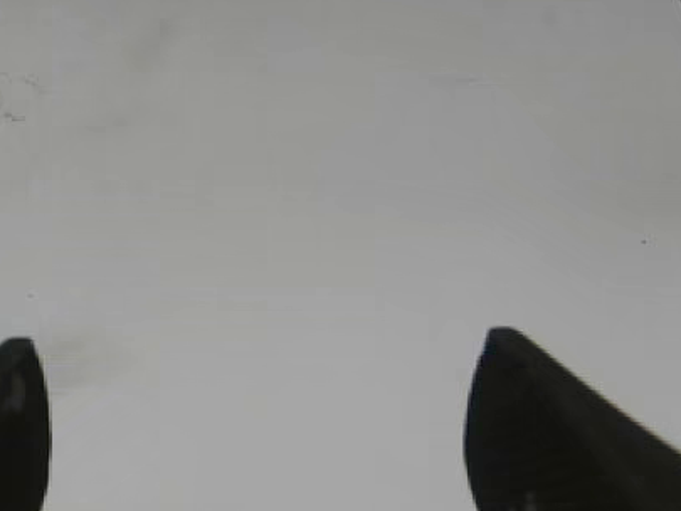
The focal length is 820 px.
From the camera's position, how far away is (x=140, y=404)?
349mm

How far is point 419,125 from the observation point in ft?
1.501

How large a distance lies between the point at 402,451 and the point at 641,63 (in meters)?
0.288

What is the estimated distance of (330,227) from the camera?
1.351ft

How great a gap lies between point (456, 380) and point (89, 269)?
6.98 inches

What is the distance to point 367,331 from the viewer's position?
0.378 meters

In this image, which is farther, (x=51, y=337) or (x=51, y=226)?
(x=51, y=226)

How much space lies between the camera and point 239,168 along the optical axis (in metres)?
0.431

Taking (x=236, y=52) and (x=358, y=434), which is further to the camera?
(x=236, y=52)

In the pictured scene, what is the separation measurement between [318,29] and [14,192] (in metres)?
0.207

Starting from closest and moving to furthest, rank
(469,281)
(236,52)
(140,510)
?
(140,510)
(469,281)
(236,52)

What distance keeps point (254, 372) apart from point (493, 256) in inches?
5.16

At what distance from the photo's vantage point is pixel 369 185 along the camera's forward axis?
43.0cm

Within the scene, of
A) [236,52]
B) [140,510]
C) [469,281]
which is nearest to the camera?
[140,510]

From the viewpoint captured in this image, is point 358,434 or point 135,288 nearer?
point 358,434

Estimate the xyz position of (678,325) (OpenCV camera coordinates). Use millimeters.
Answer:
(152, 31, 393)

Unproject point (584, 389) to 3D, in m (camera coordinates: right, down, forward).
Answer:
(0.030, 0.017, 0.107)

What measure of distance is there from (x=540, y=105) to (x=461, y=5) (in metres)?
0.093

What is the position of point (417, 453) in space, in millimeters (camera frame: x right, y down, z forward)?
(31, 81, 346)

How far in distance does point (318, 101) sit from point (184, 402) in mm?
196

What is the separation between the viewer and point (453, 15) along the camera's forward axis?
51.5 centimetres

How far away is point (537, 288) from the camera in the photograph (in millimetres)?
399

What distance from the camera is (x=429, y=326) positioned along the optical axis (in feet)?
1.254
